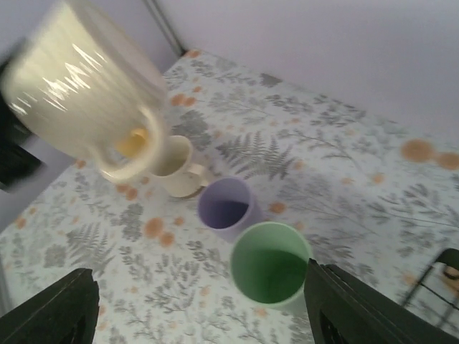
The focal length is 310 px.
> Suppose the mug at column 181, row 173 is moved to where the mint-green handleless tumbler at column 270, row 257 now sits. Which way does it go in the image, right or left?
right
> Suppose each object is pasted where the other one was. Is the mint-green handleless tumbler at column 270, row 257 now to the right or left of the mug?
left
